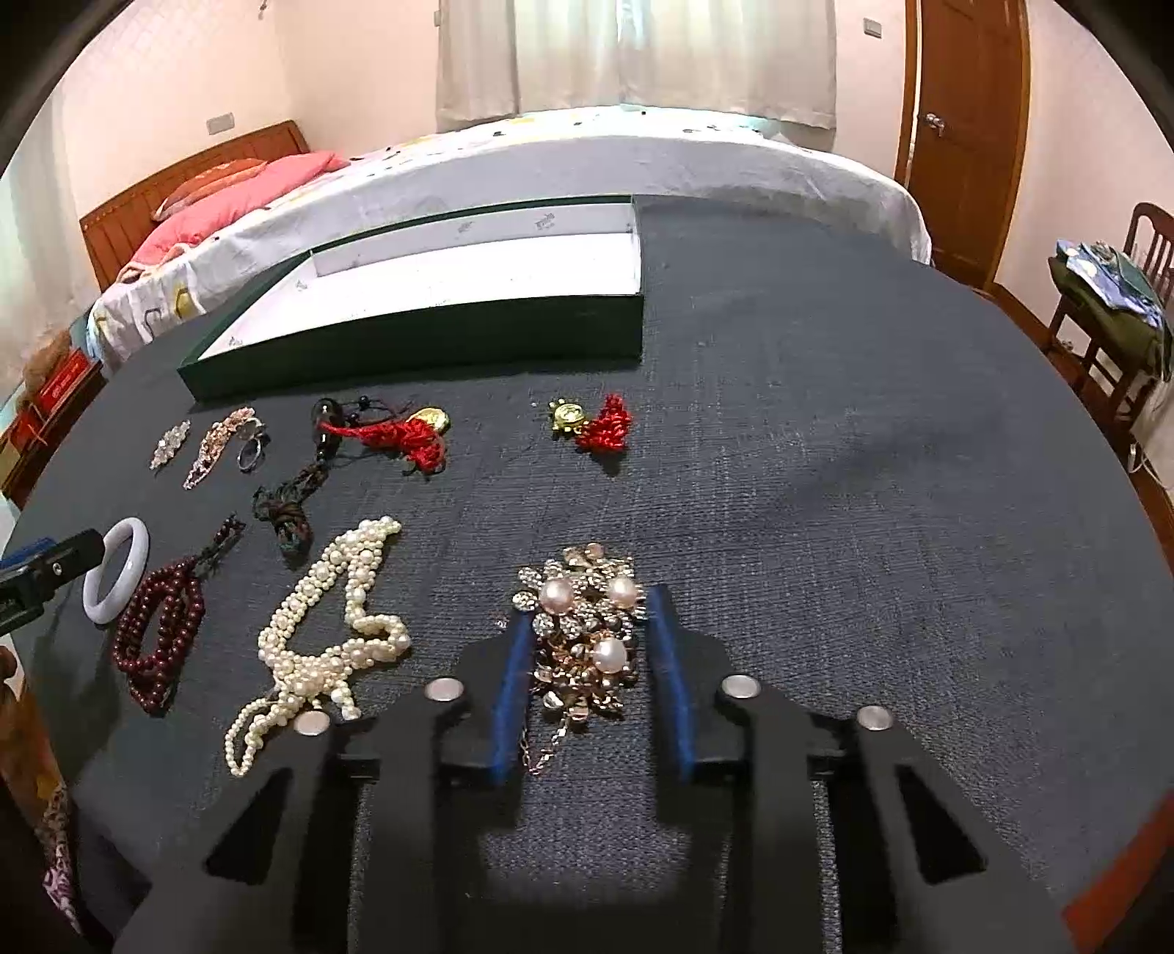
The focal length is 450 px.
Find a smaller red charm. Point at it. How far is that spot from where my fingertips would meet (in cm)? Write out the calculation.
Where the fingertips would meet: pixel (597, 615), depth ≈ 12.9 cm
Smaller red charm: pixel (605, 435), depth ≈ 16.2 cm
Forward = object depth - fingertip depth = 16.2 - 12.9 = 3.3 cm
Right of the fingertips ≈ 0.3 cm
Down from the fingertips ≈ -5.7 cm
Distance = √(forward² + right² + down²) = √(3.3² + 0.3² + (-5.7)²) = 6.6 cm
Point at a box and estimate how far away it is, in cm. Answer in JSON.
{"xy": [523, 282], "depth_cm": 27.7}
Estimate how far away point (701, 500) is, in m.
0.152
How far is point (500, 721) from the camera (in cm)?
7.2
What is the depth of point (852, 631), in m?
0.115
